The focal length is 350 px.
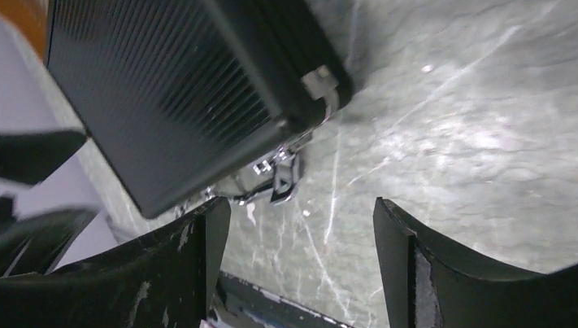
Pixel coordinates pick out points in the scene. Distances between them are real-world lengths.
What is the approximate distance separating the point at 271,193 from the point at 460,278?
0.268 meters

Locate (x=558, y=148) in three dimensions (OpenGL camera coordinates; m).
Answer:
(0.131, 0.007, -0.160)

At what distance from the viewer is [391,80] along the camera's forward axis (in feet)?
0.667

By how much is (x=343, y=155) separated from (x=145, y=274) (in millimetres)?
192

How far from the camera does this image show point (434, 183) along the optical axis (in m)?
0.215

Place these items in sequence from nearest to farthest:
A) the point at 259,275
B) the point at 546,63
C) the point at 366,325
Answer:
the point at 546,63 → the point at 366,325 → the point at 259,275

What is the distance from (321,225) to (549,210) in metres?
0.175

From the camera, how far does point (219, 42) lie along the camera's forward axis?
193 mm

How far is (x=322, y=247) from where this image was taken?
0.325 meters

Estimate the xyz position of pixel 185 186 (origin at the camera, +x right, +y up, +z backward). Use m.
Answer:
(-0.085, -0.019, -0.300)

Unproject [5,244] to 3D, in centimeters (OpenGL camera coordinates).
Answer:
(-17.7, -5.0, -23.3)

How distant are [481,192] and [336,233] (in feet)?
0.438

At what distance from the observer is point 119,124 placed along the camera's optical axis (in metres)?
0.333

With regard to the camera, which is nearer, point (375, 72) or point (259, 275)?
point (375, 72)

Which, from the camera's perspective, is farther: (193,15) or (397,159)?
(397,159)

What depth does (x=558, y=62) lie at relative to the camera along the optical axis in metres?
0.146

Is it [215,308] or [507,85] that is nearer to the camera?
[507,85]

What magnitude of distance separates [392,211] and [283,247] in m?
0.264

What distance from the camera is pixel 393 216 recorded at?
113 mm

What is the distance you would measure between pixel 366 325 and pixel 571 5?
30.2 centimetres

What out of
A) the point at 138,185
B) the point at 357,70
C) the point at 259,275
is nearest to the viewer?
the point at 357,70

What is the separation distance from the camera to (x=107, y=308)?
0.066 m

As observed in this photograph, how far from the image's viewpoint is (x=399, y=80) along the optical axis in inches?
7.88
